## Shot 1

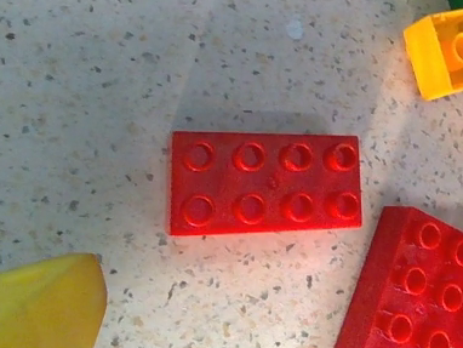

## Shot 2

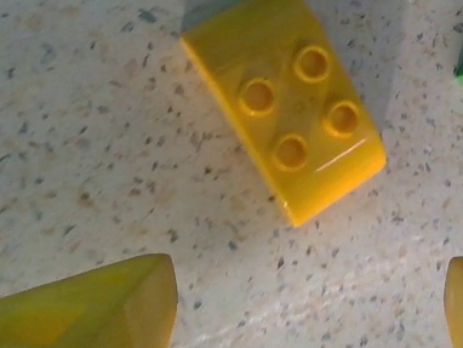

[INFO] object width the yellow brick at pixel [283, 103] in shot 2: 33 mm
